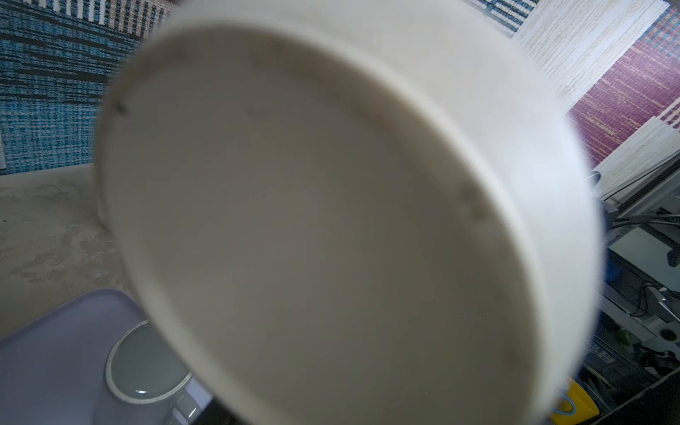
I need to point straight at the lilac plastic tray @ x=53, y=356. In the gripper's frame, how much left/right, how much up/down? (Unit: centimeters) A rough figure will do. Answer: 31 cm to the left; 18 cm down
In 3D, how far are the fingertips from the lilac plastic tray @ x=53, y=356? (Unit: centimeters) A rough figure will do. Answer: ~38 cm
